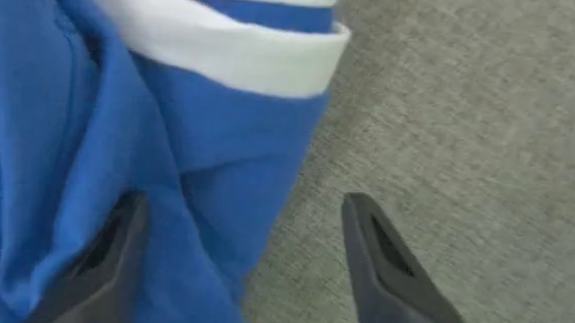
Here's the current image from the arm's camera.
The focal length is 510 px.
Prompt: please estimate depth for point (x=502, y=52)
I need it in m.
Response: 0.133m

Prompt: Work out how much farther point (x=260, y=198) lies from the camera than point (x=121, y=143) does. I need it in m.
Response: 0.026m

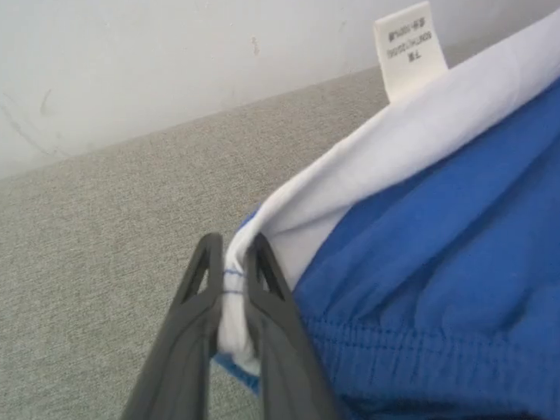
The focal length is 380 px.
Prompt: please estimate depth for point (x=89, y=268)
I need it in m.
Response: 0.185m

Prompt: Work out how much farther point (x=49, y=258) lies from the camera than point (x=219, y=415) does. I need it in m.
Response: 0.063m

